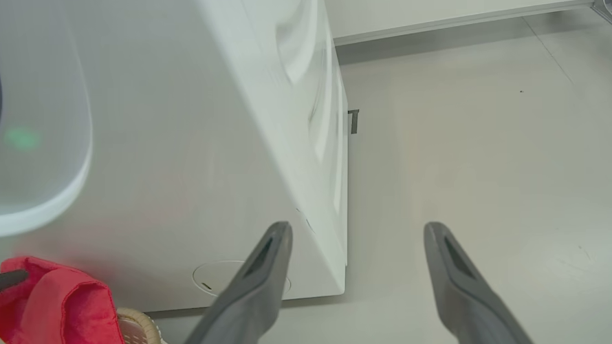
1. Give the range difference of the surface at (513, 128) relative to the surface at (60, 0).
About 402 mm further away.
2. What's nearer the camera in this picture, the surface at (436, 240) or the surface at (95, 74)?
The surface at (436, 240), I think.
3. Estimate, in the real 3D scene, the distance from the surface at (60, 0) to the surface at (241, 91).
100 mm or so.
4. Report the depth value at the surface at (554, 96).
Estimated at 638 mm.
